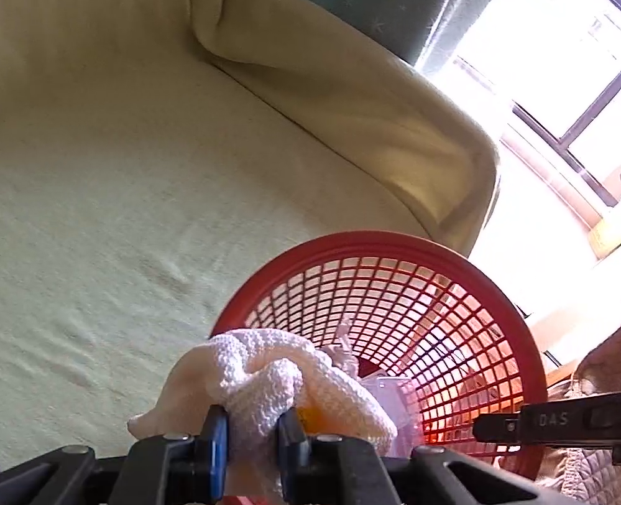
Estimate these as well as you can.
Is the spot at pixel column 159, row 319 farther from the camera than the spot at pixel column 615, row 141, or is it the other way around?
the spot at pixel column 615, row 141

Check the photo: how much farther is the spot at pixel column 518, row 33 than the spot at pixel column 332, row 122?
about 1.10 meters

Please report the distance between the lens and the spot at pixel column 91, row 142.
about 0.50 meters

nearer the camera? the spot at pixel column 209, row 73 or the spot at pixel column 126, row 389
the spot at pixel column 126, row 389

